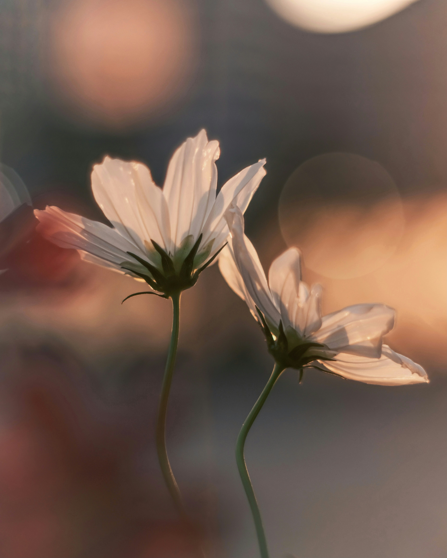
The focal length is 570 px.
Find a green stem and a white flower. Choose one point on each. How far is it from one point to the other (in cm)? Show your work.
Green stem: at (163, 411), depth: about 16.1 cm
White flower: at (157, 215), depth: about 18.3 cm
Gap in the image plane: about 5.8 cm
Depth gap = 18.3 - 16.1 = 2.2 cm
Straight-line distance = sqrt(gap in the image plane^2 + depth gap^2) = sqrt(5.8^2 + 2.2^2) = 6.2 cm
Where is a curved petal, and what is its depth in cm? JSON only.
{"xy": [251, 268], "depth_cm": 15.5}
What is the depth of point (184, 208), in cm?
18.7
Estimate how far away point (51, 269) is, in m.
0.24
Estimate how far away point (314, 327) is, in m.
0.17
